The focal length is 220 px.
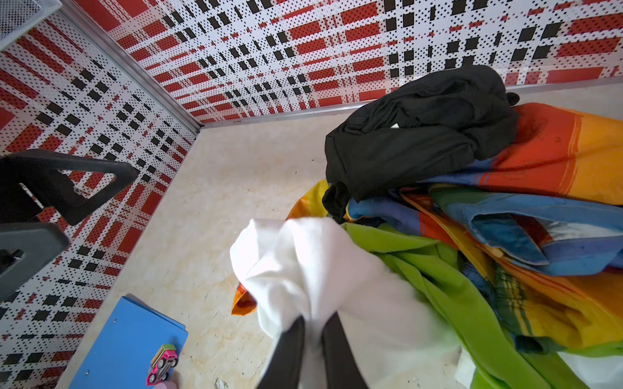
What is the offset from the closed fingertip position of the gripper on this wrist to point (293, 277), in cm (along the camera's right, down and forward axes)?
(-0.7, -1.8, -0.8)

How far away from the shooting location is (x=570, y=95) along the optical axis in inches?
15.01

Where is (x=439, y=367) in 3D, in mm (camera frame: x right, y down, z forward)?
(154, 206, 269)

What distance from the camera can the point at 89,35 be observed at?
0.543 metres

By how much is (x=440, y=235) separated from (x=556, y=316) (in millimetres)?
88

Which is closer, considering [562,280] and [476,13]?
[562,280]

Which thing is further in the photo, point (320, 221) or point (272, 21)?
point (272, 21)

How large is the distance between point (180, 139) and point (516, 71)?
0.949 meters

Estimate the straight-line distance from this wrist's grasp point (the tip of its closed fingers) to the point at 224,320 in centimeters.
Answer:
39.1

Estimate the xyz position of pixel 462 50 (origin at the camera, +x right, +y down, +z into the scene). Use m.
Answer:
(0.289, -0.255, 0.425)

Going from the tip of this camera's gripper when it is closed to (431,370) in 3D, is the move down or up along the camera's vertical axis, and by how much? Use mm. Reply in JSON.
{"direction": "down", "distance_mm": 160}

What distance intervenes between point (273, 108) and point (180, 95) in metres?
0.315

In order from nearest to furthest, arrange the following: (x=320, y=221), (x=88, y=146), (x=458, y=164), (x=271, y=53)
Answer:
1. (x=320, y=221)
2. (x=458, y=164)
3. (x=271, y=53)
4. (x=88, y=146)

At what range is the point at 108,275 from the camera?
0.609 metres

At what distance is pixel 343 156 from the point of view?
297mm

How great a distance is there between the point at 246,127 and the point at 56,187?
0.516 metres

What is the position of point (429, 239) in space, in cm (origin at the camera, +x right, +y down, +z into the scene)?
(10.6, 4.3, 20.2)

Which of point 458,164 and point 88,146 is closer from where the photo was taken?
point 458,164

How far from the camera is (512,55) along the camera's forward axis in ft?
1.340

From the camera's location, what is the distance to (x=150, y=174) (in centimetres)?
70.0

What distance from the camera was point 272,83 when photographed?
1.969 ft

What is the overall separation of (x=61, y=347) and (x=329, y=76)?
2.977ft

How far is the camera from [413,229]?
22.4 centimetres

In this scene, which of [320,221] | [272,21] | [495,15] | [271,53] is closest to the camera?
[320,221]

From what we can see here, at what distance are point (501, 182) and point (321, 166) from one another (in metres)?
0.331

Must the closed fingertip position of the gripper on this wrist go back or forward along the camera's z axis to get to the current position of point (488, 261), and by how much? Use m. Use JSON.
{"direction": "forward", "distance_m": 0.096}

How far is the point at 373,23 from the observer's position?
42.1 centimetres
